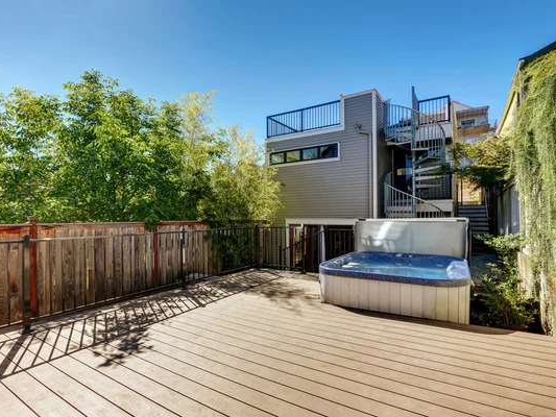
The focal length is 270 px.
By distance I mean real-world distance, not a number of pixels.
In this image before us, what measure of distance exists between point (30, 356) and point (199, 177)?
15.6ft

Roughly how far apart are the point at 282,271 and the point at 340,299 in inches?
95.0

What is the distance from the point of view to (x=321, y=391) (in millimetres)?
1775

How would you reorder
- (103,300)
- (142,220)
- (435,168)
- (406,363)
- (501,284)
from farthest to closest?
(435,168)
(142,220)
(103,300)
(501,284)
(406,363)

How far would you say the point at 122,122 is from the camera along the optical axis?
593 cm

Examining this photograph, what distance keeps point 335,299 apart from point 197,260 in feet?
9.97

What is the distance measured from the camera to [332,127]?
8.55 metres

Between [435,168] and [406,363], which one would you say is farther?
[435,168]

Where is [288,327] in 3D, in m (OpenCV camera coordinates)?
(0.12, 1.26, 2.89)

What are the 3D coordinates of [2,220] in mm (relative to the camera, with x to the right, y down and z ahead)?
(-4585, 199, 4828)

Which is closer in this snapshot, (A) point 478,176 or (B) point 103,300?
(B) point 103,300

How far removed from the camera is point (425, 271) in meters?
4.60

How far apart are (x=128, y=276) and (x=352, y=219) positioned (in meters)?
5.84

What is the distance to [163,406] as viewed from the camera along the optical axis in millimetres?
1689

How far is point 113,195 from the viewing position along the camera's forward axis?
5677 mm

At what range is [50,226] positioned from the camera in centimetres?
387

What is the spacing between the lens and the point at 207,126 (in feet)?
27.2

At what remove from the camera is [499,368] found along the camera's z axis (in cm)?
198

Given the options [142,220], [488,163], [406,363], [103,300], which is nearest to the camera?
[406,363]

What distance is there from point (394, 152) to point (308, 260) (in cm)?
489

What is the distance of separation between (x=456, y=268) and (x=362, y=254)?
1971 millimetres

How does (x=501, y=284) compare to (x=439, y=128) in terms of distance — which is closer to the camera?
(x=501, y=284)

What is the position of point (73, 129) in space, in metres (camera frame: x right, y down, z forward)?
(-3.94, -1.53, 5.52)
